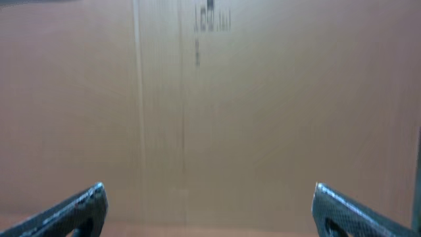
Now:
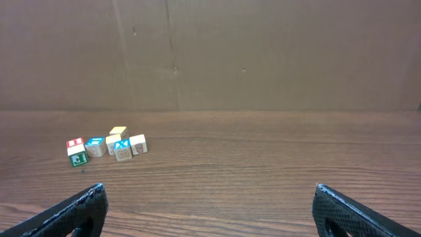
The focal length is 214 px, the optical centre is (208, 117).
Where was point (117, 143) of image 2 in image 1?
out of view
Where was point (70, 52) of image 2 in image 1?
[97, 172]
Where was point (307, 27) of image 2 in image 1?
[297, 165]
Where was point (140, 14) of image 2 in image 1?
[161, 147]
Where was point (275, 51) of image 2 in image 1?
[273, 182]
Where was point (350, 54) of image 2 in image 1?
[337, 188]
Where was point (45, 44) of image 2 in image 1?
[78, 164]
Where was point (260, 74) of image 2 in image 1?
[260, 201]
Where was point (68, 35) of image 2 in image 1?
[99, 159]
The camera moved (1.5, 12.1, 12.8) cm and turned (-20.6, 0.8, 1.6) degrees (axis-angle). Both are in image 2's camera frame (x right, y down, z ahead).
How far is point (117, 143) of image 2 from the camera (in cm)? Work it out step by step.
In image 1: out of view, so can't triangulate
Estimated depth ≈ 43.4 cm
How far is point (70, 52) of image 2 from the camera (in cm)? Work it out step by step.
In image 1: (97, 172)
Lens distortion: small
Without the rotation = (97, 172) rotated by (20.6, -0.8, -1.6) degrees = (97, 97)
Disparity in y = 97 - 52 = 45 px
Pixels from centre = 97 - 117 = -20 px
Depth = (focal length * move down - pixels from centre * move ahead) / disparity = (214 * 12.1 - (-20) * 12.8) / 45 = (2589.4 - (-256)) / 45 = 2845.4 / 45 = 63.2 cm
